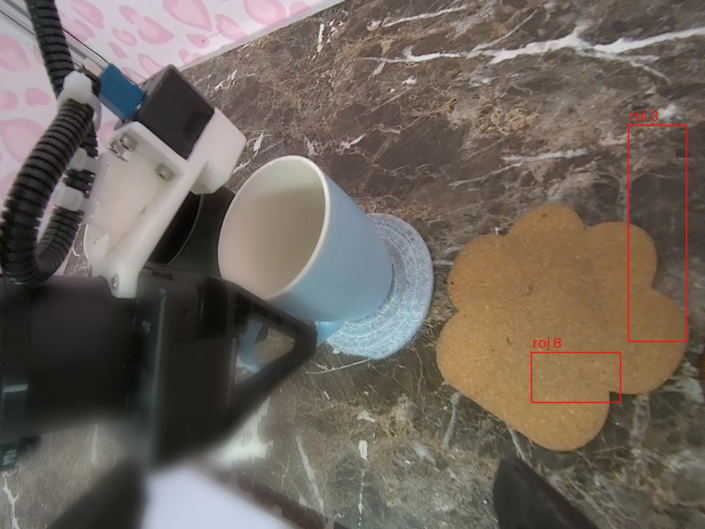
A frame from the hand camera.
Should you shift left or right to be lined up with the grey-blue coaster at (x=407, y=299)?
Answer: Right
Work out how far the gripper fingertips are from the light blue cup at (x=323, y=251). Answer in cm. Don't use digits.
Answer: Eleven centimetres
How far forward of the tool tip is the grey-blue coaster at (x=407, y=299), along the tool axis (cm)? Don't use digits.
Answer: Sixteen centimetres
